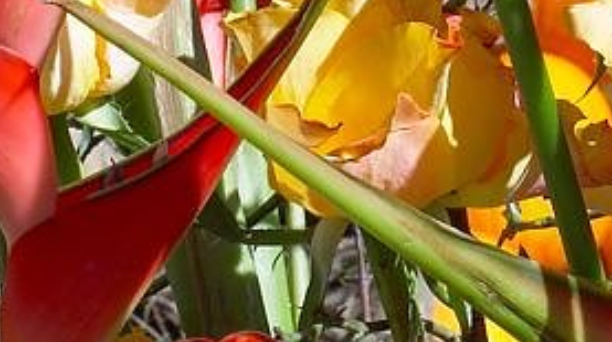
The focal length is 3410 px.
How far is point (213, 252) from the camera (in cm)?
97.1
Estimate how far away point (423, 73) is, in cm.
90.6
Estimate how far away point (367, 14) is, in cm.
92.6
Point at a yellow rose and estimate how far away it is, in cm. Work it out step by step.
Location: (396, 93)
Opposite edges: (241, 14), (522, 159)
Span in pixels = sqrt((522 - 241)^2 + (159 - 14)^2) = 316 px
True span: about 8.4 cm
Depth = focal length * true span / span in pixels = 3410 * 8.4 / 316 = 90.6 cm
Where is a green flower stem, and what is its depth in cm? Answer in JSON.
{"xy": [524, 69], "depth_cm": 83.1}
